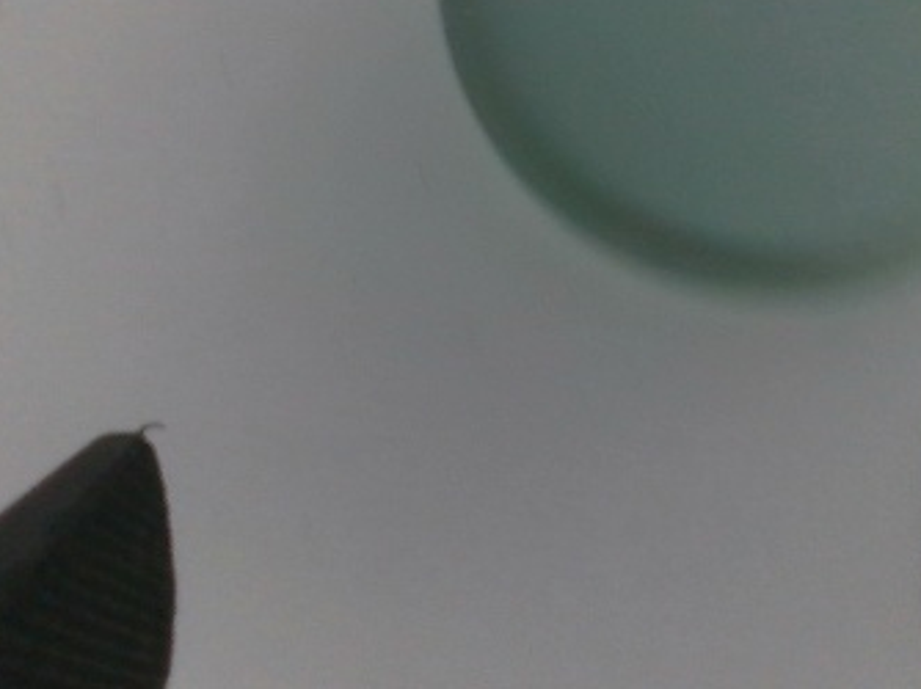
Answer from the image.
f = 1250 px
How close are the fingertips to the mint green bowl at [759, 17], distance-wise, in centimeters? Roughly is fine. Around 29 centimeters.
